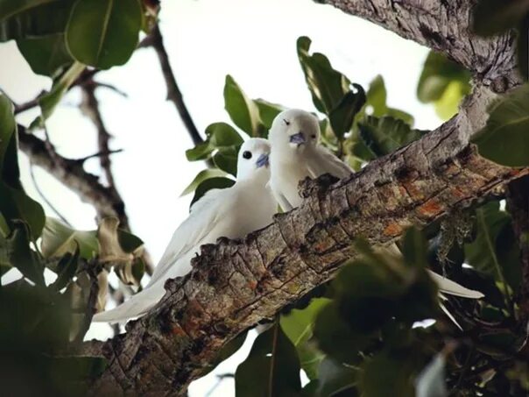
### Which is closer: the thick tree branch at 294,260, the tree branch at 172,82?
It's the thick tree branch.

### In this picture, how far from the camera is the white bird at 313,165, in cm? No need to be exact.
137 centimetres from the camera.

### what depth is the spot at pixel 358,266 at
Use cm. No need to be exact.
The spot at pixel 358,266 sits about 81 centimetres away.

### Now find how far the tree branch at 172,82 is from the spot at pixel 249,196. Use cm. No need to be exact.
The distance is about 35 centimetres.

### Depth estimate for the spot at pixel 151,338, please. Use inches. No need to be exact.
It's 50 inches away.

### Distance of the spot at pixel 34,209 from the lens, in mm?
Approximately 1414 millimetres.

